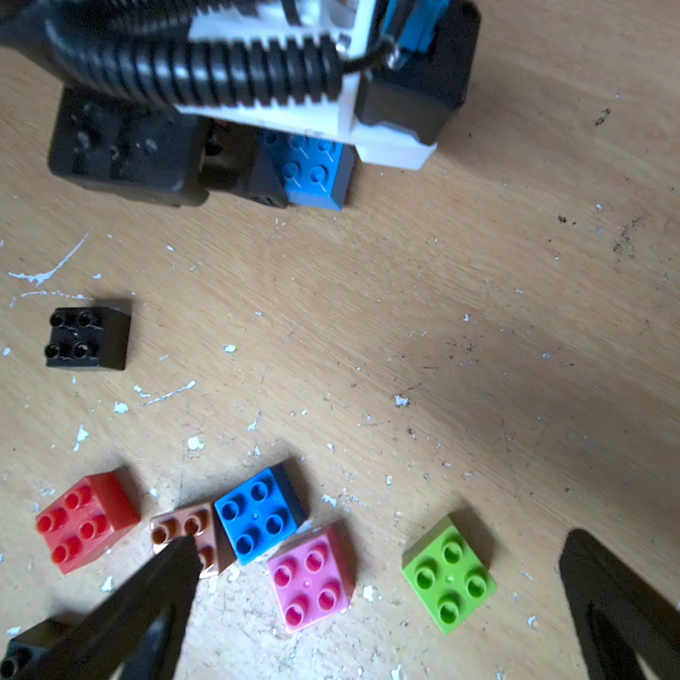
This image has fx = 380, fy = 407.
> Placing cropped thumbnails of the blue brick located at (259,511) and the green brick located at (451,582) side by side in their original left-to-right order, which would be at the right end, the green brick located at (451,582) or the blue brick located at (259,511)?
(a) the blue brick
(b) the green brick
b
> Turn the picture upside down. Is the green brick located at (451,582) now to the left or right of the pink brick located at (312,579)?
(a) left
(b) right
a
